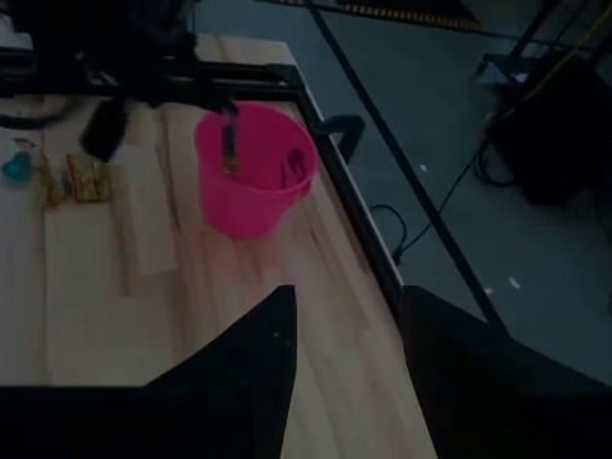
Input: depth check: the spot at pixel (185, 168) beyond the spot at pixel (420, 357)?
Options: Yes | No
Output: Yes
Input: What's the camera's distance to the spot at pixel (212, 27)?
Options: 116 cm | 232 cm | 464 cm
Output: 232 cm
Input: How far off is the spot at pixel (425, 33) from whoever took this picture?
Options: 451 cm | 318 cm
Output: 318 cm
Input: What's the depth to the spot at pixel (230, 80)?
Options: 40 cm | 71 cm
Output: 71 cm
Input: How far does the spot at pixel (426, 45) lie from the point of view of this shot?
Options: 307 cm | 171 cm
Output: 307 cm
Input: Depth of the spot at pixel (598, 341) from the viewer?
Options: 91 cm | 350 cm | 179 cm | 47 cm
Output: 179 cm
